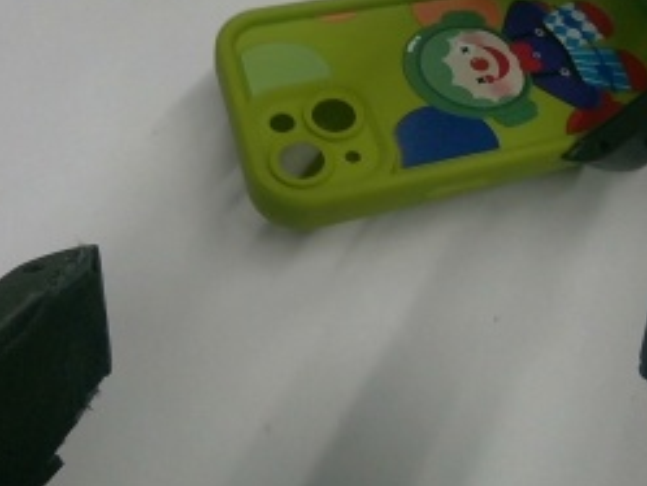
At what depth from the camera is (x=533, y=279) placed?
17.4 cm

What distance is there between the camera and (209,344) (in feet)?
0.521

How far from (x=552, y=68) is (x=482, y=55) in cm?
2.2

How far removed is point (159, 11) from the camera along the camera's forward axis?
21.8cm

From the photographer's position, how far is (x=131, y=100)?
197 mm

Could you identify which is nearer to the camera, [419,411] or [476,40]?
[419,411]

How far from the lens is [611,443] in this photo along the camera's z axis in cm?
15.3

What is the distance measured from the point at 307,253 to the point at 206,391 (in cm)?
5.0

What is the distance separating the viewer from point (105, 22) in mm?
214

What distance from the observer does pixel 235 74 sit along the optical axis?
0.165 m

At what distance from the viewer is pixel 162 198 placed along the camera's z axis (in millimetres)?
179

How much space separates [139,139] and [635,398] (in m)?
0.172

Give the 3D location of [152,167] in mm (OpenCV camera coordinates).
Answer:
(-56, -25, 185)

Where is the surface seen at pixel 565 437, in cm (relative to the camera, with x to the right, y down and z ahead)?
(6.6, 5.3, 15.3)

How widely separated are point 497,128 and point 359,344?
0.074 meters

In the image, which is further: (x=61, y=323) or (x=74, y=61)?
(x=74, y=61)

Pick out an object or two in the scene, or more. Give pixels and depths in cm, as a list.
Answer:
- case [448,87]: 16.8 cm
